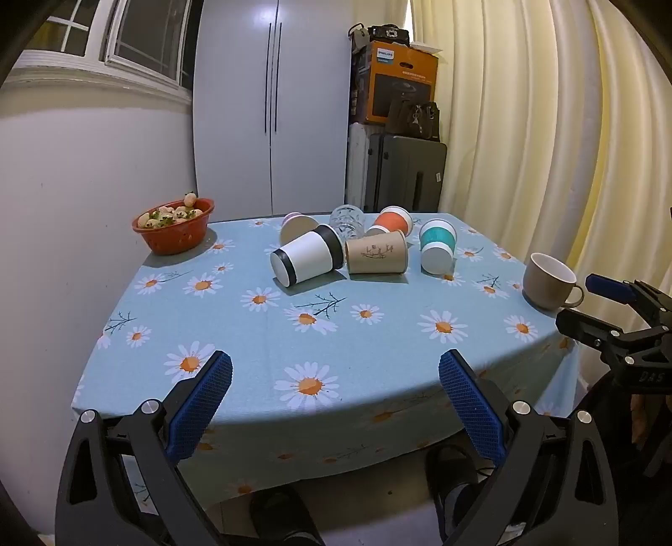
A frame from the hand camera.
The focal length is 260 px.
Input: Tell me the distance from the viewpoint to the mug at (x=548, y=279). (Unit: centimetres) No need to be exact. Just the number.
Output: 31
Input: Tell me how far it is between pixel (x=249, y=149) and the table at (x=261, y=378). (Unit: centimetres) No need to be exact. Just the number.
Output: 158
Input: I'd like to know how much farther pixel (x=303, y=127) is than pixel (x=161, y=409) from where the camera is. (Unit: centimetres) No need to be exact. Just the number.
Output: 137
Input: distance camera the table at (x=261, y=378)
(Unit: centimetres) No need to be exact. Just the number.
Output: 24
Input: Which is closest to the camera between the red bowl at (x=174, y=234) and pixel (x=249, y=149)?
Output: red bowl at (x=174, y=234)
